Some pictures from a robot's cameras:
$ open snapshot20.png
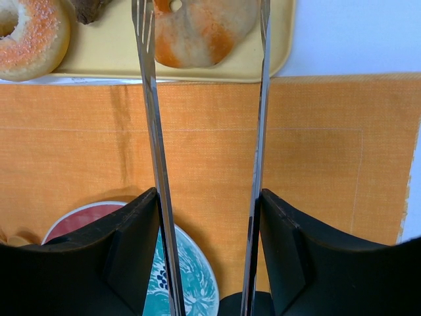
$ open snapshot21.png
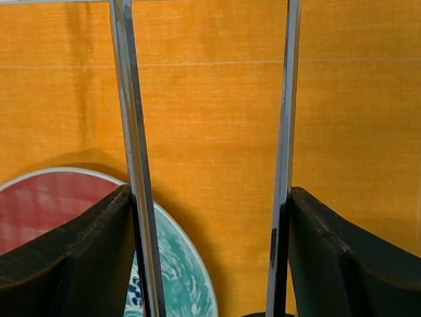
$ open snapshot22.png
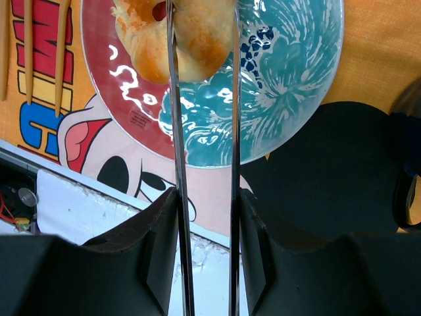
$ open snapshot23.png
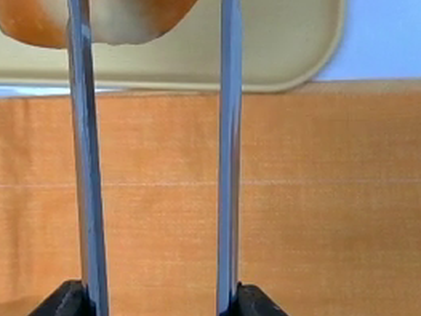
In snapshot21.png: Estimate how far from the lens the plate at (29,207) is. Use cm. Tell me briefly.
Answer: The depth of the plate at (29,207) is 33.7 cm.
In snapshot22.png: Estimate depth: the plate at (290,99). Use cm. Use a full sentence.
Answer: The camera sees the plate at (290,99) at a depth of 21.0 cm.
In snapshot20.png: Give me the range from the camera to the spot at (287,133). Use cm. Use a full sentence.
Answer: The camera is separated from the spot at (287,133) by 25.4 cm.
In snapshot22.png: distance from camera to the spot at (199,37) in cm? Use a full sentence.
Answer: From where the picture was taken, the spot at (199,37) is about 18.2 cm away.
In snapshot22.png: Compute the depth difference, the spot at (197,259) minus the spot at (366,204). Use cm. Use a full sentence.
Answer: Measured from the camera, the spot at (197,259) sits behind the spot at (366,204) by 8.5 cm.
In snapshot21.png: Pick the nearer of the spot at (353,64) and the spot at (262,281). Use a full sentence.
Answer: Of the spot at (353,64) and the spot at (262,281), the lower depth value goes to the spot at (353,64).
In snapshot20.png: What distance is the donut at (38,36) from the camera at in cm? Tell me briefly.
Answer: The depth of the donut at (38,36) is 23.2 cm.
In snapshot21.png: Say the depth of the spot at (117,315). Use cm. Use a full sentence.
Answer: The distance from the camera to the spot at (117,315) is 12.4 cm.
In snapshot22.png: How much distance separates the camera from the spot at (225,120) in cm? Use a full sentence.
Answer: The range from the camera to the spot at (225,120) is 23.9 cm.
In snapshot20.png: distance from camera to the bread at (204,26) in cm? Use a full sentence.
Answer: The distance between the lens and the bread at (204,26) is 20.6 cm.
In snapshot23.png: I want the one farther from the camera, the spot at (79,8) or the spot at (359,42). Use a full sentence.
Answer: Between the spot at (79,8) and the spot at (359,42), the greater distance from the camera belongs to the spot at (359,42).
